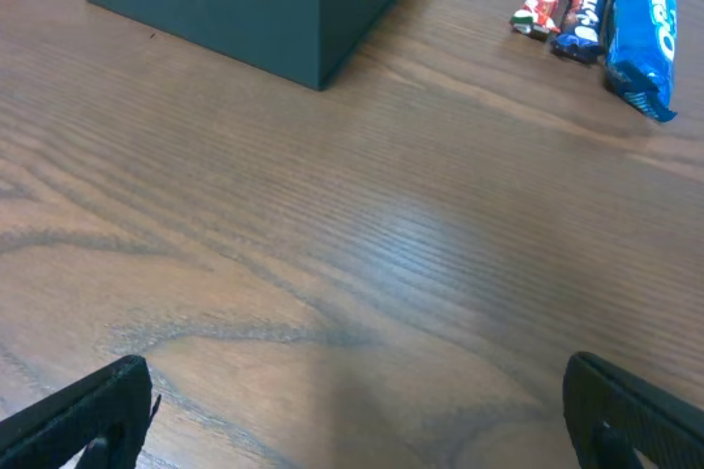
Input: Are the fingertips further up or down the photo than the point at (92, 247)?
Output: In the photo, the fingertips appear further down.
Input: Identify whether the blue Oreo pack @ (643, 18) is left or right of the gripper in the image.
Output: I'm going with right.
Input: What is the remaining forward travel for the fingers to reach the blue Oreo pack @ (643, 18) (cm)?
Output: 25.5 cm along the approach axis.
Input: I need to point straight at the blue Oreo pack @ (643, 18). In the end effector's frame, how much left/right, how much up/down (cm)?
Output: Move 20.1 cm right and 8.5 cm up.
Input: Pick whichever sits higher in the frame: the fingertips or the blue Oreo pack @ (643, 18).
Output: In the frame, the blue Oreo pack @ (643, 18) appears higher than the fingertips.
